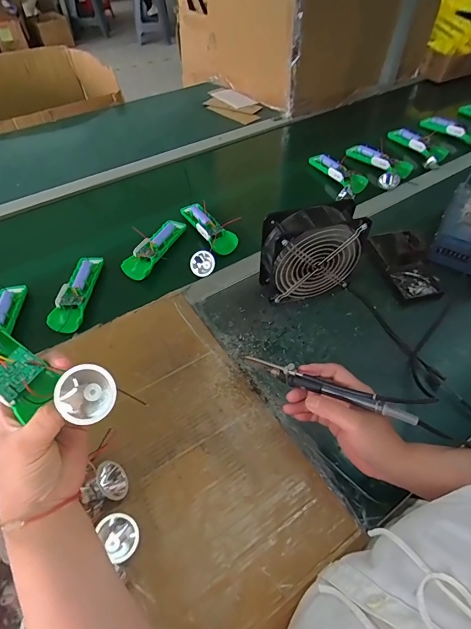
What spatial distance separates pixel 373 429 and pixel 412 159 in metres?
0.654

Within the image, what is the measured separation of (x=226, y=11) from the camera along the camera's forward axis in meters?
0.801

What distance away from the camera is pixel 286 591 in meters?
0.356

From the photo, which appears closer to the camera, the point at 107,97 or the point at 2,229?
the point at 2,229

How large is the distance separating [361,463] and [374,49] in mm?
783

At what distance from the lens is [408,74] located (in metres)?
0.740

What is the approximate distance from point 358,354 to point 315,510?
9.01 inches

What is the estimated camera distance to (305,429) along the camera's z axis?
1.540 ft

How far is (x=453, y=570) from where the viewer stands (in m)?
0.239

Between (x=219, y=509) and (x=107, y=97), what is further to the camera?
(x=107, y=97)

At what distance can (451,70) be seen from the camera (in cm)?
60.9

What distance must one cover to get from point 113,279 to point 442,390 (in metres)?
0.539

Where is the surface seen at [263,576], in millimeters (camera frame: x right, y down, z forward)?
(28, 263, 365)

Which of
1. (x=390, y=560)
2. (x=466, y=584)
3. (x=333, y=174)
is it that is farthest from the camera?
(x=333, y=174)

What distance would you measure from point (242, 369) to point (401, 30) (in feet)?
2.226

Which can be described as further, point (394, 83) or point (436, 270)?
point (394, 83)

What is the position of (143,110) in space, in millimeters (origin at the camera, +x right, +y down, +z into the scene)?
(-246, -544, 973)

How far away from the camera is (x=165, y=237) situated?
666 millimetres

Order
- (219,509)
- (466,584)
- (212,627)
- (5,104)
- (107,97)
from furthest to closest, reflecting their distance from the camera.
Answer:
1. (5,104)
2. (107,97)
3. (219,509)
4. (212,627)
5. (466,584)

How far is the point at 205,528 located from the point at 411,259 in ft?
1.643

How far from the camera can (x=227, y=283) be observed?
63.1 cm

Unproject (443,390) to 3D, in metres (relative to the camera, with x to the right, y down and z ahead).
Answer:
(0.274, 0.100, 0.480)

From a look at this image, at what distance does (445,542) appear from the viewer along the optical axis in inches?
10.32
